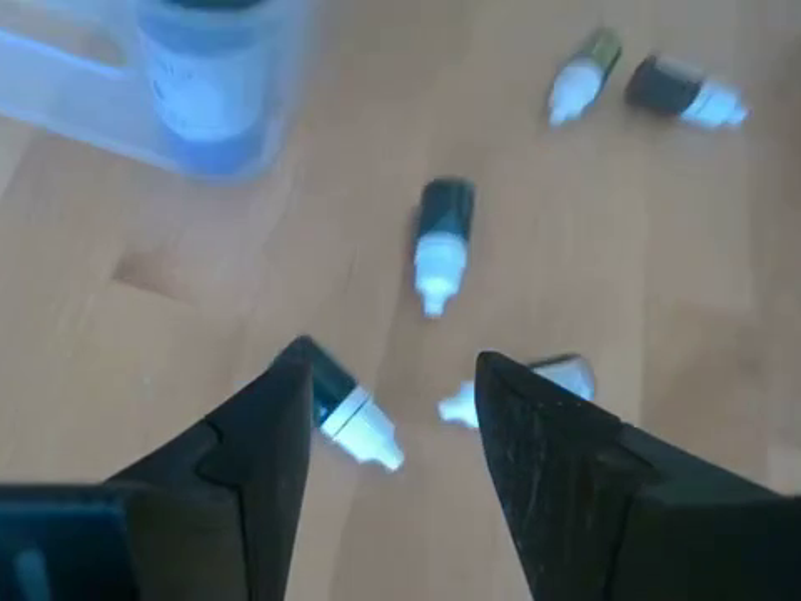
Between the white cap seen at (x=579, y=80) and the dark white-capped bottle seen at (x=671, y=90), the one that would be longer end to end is the dark white-capped bottle.
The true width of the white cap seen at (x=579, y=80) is 17 mm.
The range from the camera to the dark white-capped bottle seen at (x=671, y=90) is 228 mm.
